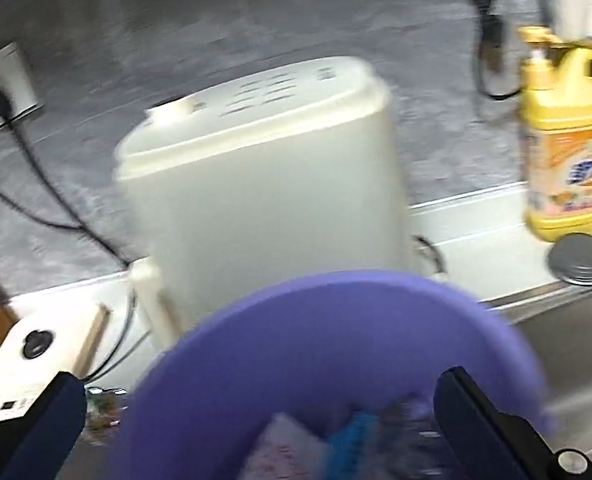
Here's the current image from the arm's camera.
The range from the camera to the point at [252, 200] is 26.3 centimeters.
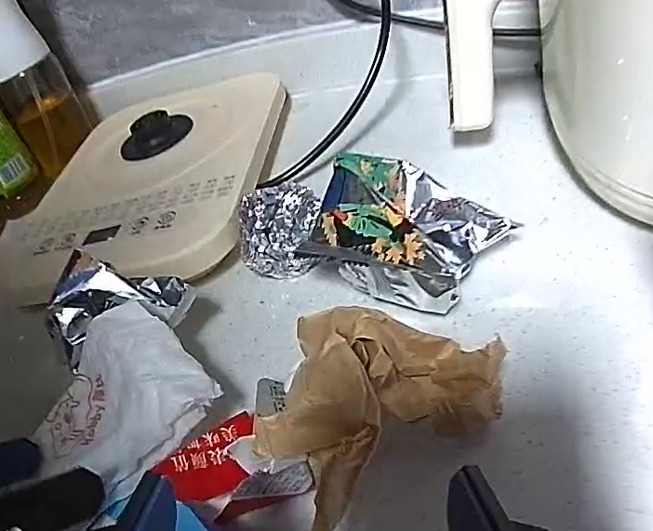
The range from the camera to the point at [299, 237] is 27.1 centimeters.
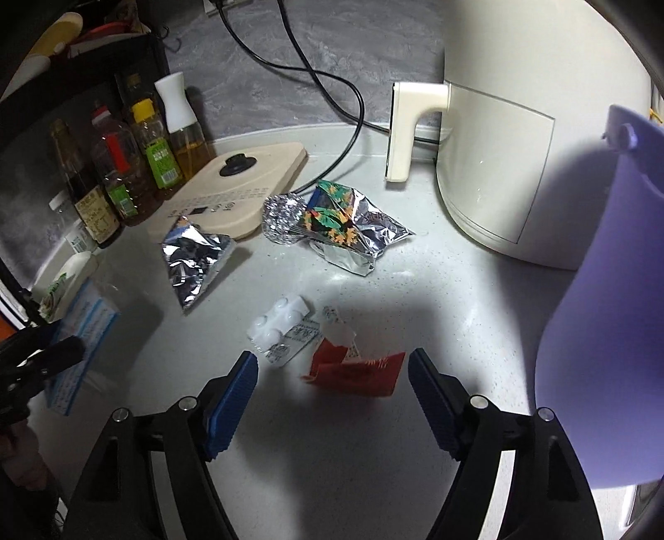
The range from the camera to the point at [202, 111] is 34.2 centimeters.
